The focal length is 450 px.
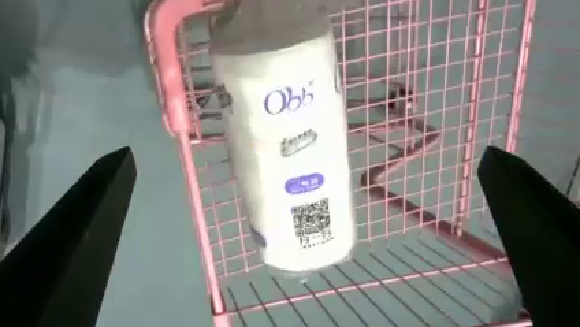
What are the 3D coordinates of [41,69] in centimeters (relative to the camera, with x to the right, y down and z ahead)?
(-49.2, -18.7, 86.4)

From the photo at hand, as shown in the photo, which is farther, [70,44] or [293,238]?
[70,44]

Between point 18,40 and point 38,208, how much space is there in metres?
0.37

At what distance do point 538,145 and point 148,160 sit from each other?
1.21m

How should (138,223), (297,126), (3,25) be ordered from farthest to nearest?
(138,223)
(3,25)
(297,126)

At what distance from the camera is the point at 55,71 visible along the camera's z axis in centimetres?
87.2

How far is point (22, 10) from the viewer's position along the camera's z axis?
817mm

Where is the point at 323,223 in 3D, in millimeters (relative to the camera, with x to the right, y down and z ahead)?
(22, 41, 300)

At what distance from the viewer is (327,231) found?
30.5 centimetres

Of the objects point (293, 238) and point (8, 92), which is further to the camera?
point (8, 92)

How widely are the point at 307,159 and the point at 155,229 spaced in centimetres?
88.6

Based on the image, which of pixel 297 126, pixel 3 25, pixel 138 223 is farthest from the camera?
pixel 138 223

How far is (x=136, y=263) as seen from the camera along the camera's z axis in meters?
1.10

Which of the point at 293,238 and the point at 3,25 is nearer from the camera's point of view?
the point at 293,238

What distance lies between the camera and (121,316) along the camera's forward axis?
1155 millimetres

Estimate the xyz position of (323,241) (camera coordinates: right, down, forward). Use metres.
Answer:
(0.023, 0.054, 0.307)

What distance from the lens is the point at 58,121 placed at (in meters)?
0.91

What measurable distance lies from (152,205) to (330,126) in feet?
2.82

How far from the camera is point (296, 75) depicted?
0.25 meters

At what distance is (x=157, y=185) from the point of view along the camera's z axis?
103.1cm

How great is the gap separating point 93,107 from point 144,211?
272mm

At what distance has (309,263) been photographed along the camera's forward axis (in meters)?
0.31

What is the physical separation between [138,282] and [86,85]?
0.52 m
